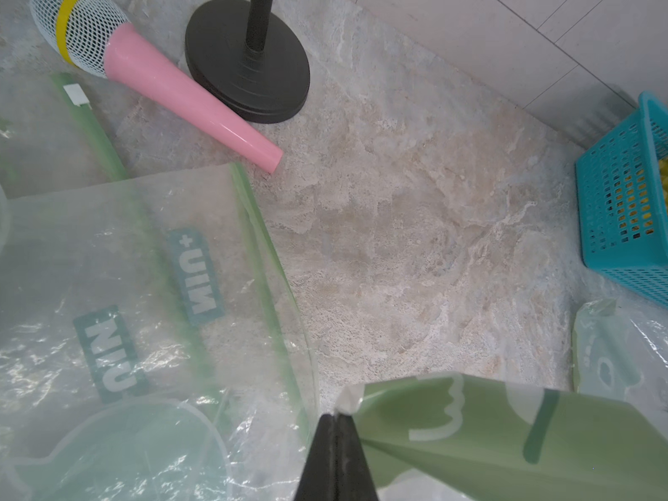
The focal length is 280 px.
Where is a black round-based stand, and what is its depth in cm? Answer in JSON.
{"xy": [245, 55], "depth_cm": 25.1}
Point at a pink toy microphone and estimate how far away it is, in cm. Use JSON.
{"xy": [88, 30], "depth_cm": 18.5}
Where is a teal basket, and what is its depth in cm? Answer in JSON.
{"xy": [626, 242], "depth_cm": 37.6}
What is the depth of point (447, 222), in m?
0.333
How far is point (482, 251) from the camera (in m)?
0.347
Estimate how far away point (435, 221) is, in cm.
32.5
